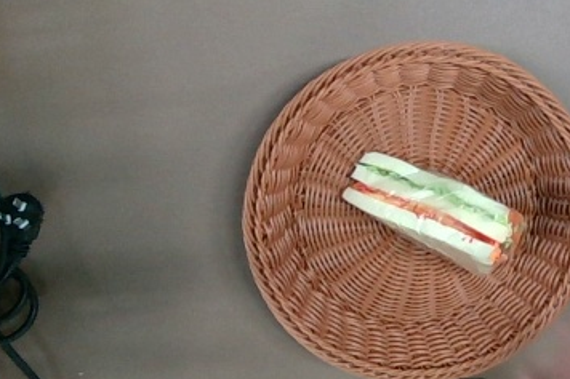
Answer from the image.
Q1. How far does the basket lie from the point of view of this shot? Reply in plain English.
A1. Along the camera's viewing axis, the basket is 57.1 cm out.

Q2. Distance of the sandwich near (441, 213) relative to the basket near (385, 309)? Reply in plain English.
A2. The distance separating the basket near (385, 309) and the sandwich near (441, 213) is roughly 14.5 cm.

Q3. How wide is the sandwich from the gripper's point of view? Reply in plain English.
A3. A gripper closing on the sandwich needs an opening of about 5.2 cm.

